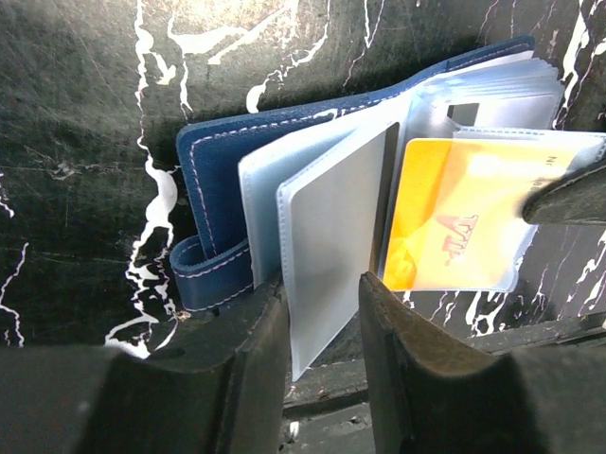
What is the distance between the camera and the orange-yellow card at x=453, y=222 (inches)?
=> Close to 5.9 in.
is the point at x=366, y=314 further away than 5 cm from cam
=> Yes.
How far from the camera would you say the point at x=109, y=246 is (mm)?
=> Looks like 130 mm.
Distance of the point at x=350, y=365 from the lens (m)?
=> Approximately 0.213 m.
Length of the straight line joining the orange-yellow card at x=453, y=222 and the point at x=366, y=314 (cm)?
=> Roughly 6.1 cm in a straight line.
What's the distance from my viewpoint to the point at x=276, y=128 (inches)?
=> Depth: 4.6 in.
